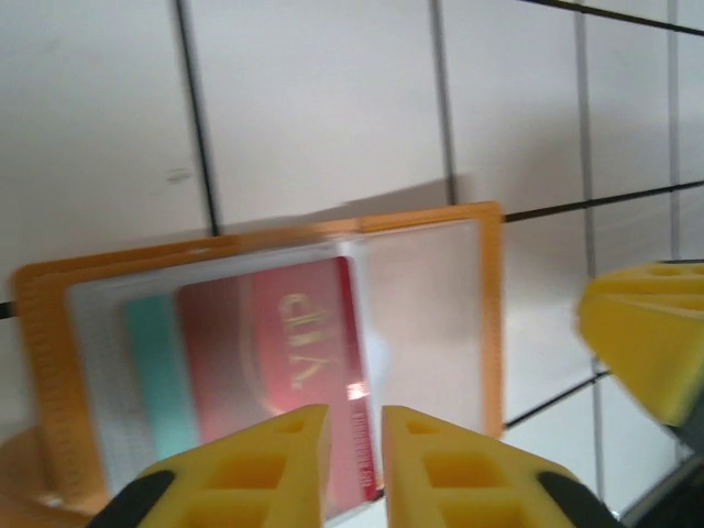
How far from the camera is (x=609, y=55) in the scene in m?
0.236

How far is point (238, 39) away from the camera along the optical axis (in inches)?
5.25

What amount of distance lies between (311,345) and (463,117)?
117mm

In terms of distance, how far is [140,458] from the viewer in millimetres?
116

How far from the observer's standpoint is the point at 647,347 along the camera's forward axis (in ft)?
0.409

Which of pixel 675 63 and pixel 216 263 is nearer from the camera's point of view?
pixel 216 263

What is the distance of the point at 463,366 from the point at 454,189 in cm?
7.5

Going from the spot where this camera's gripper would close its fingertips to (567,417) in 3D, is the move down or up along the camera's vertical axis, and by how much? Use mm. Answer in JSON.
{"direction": "down", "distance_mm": 48}

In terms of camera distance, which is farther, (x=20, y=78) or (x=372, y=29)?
(x=372, y=29)

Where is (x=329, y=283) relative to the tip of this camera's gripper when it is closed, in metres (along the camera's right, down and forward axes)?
(-0.008, -0.029, 0.043)

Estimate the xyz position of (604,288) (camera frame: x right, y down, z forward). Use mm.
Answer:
(89, 8, 150)

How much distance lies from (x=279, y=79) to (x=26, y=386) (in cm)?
11.4

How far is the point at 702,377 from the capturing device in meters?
0.114

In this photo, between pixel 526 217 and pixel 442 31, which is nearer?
pixel 442 31

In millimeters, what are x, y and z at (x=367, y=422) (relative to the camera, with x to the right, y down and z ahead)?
(6, 53, 148)

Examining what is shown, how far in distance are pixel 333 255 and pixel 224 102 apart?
58mm

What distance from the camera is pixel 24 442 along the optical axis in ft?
0.363

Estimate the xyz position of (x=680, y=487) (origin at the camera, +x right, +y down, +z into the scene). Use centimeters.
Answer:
(23.4, 15.7, 30.5)

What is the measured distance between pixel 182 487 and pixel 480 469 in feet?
0.151

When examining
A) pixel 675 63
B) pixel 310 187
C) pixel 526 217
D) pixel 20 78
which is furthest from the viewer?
pixel 675 63

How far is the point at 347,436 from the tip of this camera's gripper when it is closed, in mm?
54

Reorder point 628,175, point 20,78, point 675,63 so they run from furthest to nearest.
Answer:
point 675,63 > point 628,175 > point 20,78

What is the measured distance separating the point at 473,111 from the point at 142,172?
0.135 meters

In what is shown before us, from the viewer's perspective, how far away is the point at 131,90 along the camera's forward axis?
119 mm

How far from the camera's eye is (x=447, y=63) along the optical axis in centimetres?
17.7

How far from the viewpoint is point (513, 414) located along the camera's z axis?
8.33 inches

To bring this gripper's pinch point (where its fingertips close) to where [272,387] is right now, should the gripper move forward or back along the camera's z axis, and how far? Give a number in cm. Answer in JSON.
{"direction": "forward", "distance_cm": 3.7}
